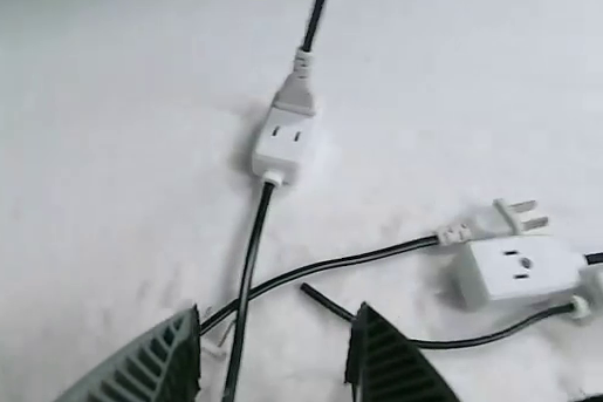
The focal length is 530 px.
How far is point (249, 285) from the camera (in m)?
0.239
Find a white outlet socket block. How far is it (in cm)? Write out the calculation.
Location: (525, 270)
Edges: (516, 237), (524, 302)
Apparent size = sqrt((524 - 516)^2 + (302 - 237)^2) = 65 px
Actual size: about 2.9 cm
Depth = focal length * actual size / apparent size = 530 * 2.9 / 65 = 23.6 cm
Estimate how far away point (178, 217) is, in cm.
27.1
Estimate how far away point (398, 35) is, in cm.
33.1
